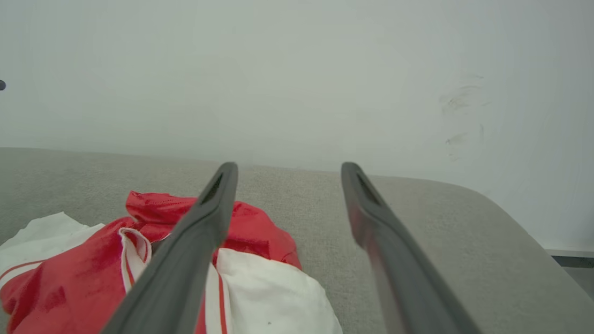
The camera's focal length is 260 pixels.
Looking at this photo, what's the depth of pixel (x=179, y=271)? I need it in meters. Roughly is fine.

0.06 m

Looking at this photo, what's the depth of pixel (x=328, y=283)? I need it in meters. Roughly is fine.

0.26 m

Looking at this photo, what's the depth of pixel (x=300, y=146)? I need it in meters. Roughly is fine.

0.65 m

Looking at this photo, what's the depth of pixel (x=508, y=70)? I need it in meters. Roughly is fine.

0.54 m

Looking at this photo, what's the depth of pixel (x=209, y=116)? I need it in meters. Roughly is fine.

0.63 m

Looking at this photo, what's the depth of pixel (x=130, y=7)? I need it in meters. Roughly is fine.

0.53 m

